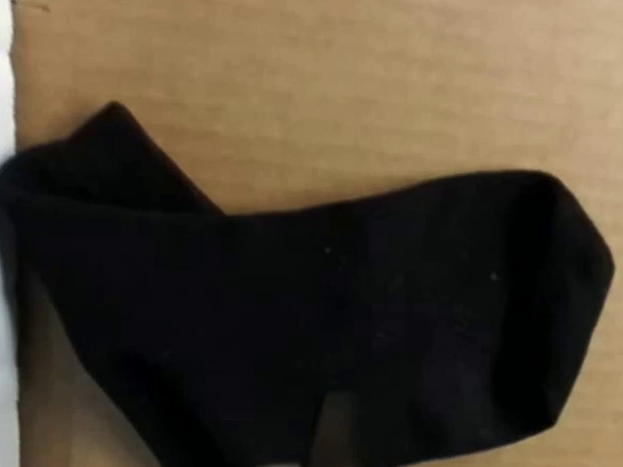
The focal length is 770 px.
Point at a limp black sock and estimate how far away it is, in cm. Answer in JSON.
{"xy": [409, 296], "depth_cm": 21.5}
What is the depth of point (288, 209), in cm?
20.9
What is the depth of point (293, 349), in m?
0.211
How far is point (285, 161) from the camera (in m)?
0.206
